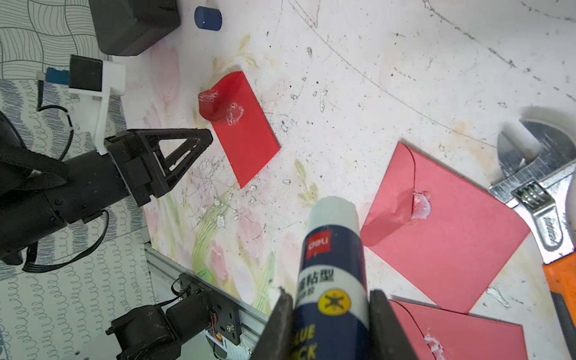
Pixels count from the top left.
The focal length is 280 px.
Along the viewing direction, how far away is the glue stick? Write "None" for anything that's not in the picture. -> roughly 10.1 centimeters
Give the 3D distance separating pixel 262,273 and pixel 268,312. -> roughly 5.9 centimeters
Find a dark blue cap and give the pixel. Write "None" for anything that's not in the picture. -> 208,17
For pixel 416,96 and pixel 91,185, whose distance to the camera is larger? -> pixel 91,185
